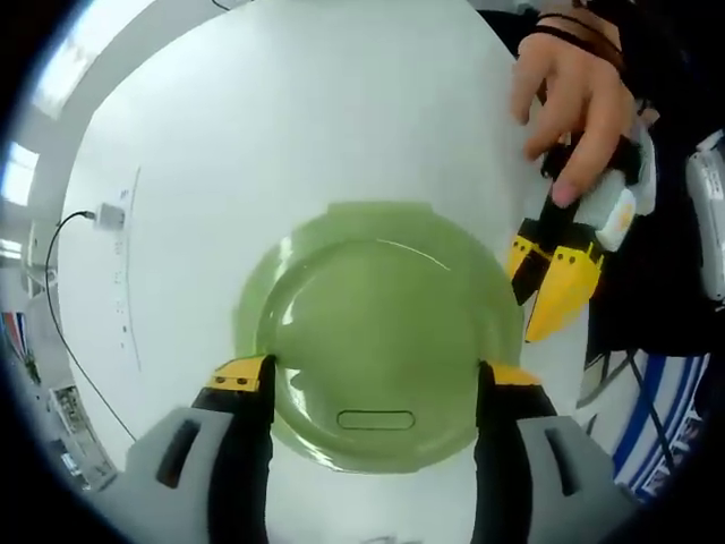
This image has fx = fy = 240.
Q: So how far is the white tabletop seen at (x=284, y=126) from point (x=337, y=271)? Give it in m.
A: around 0.181 m
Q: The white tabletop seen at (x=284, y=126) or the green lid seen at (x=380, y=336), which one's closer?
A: the green lid
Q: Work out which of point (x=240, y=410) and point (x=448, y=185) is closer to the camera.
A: point (x=240, y=410)
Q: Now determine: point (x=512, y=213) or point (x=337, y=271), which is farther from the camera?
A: point (x=512, y=213)
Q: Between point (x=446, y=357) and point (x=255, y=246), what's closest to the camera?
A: point (x=446, y=357)
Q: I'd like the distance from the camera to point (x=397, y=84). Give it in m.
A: around 0.204 m
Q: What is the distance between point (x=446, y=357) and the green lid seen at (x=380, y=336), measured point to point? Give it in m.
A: around 0.037 m
